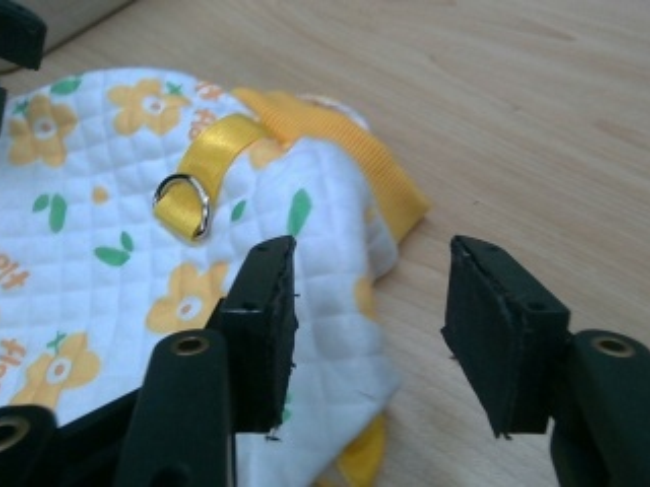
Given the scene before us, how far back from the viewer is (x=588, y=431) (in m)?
0.062

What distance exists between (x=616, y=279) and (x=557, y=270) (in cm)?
2.0

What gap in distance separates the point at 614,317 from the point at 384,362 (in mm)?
92

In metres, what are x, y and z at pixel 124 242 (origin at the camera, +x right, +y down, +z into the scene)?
(-0.068, 0.000, 0.152)

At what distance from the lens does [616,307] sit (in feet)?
0.490

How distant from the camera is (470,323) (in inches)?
3.44

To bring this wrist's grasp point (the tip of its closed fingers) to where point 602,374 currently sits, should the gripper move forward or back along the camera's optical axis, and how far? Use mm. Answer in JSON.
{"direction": "back", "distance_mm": 53}

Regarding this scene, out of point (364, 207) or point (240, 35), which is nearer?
point (364, 207)

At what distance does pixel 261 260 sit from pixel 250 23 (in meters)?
0.241

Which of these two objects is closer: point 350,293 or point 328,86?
point 350,293

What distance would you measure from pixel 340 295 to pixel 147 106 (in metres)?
0.101

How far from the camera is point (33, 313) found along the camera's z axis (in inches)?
5.88

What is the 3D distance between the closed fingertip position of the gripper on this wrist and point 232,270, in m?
0.043

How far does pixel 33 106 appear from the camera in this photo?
0.171 meters

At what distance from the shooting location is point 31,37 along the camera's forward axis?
19.1 cm

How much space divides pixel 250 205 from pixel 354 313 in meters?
0.046

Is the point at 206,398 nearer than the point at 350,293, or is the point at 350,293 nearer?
the point at 206,398

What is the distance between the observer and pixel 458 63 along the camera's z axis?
230mm

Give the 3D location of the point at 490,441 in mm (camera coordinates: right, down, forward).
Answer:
(51, 60, 133)

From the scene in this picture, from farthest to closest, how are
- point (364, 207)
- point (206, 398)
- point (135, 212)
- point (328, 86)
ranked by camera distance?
point (328, 86) → point (135, 212) → point (364, 207) → point (206, 398)

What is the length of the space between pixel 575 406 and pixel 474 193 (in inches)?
5.11

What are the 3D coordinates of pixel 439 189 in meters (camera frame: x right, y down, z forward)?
(0.049, -0.023, 0.187)

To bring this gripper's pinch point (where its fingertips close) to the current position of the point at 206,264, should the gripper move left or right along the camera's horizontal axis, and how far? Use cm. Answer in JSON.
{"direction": "left", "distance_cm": 4.8}

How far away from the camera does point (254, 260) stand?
0.281 ft

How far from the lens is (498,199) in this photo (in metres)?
0.181

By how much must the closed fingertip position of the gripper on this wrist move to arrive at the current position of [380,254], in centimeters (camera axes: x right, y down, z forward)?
(0.9, -0.2, 4.4)

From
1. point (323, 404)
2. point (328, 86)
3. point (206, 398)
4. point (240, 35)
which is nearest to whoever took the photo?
point (206, 398)
